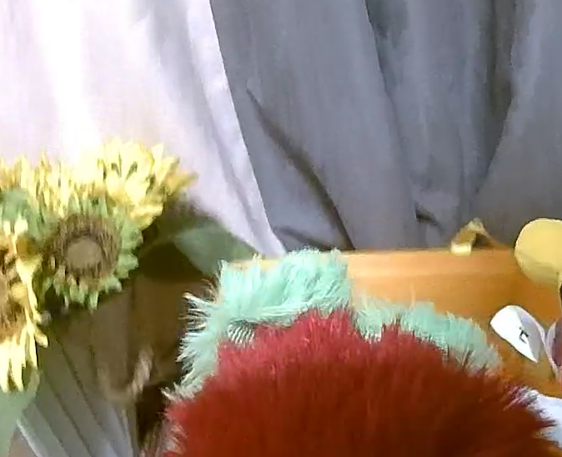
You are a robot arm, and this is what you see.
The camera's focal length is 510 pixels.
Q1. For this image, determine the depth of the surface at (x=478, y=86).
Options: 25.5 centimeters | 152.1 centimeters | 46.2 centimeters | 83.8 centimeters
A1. 46.2 centimeters

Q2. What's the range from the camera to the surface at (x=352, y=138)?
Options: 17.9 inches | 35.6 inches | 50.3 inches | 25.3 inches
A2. 17.9 inches

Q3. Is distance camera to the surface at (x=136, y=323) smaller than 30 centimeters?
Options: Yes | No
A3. No

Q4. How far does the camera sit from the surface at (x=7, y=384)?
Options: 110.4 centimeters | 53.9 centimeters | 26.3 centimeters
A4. 26.3 centimeters

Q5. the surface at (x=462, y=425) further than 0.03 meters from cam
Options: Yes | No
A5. Yes

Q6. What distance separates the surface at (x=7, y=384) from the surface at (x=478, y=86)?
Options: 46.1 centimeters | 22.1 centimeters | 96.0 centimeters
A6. 46.1 centimeters

